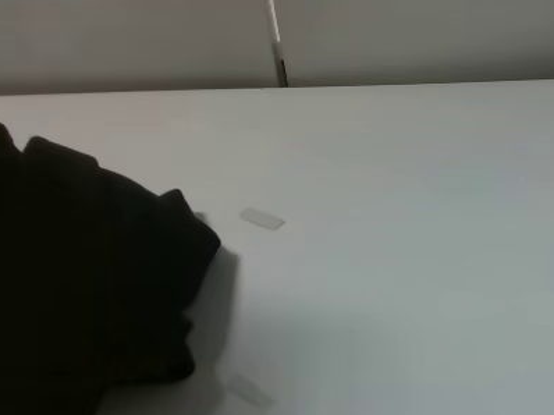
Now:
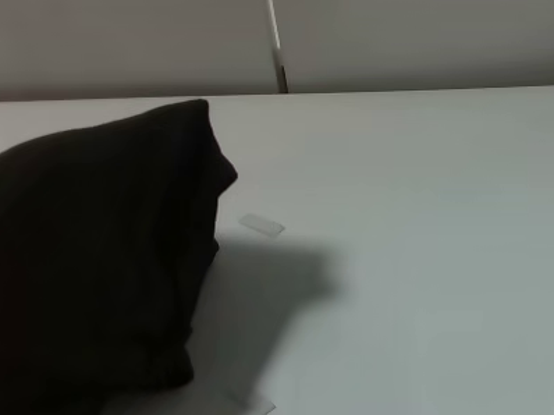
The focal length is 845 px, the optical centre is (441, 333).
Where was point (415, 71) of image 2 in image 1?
[416, 65]
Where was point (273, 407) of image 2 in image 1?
[273, 403]
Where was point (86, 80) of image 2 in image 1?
[87, 73]
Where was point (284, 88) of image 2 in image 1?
[284, 81]
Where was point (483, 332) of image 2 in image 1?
[483, 327]
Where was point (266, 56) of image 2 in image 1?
[266, 50]
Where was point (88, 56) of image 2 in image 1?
[88, 50]
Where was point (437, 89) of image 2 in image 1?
[438, 83]
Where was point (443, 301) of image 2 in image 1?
[443, 296]
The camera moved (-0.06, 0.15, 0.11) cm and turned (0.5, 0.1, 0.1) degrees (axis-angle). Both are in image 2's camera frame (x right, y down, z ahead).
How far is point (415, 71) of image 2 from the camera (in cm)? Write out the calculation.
In image 1: (416, 65)
Lens distortion: small
Corrected for the turn = (416, 65) rotated by (-0.5, -0.1, -0.1) degrees = (414, 73)
Parallax in y = 73 − 71 = 2 px, too small to triangulate
Depth ≈ 67.4 cm
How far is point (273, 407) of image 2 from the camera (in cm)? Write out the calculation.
In image 1: (273, 403)
Lens distortion: small
Corrected for the turn = (273, 403) rotated by (-0.5, -0.1, -0.1) degrees = (271, 411)
Parallax in y = 411 − 407 = 4 px, too small to triangulate
Depth ≈ 46.6 cm
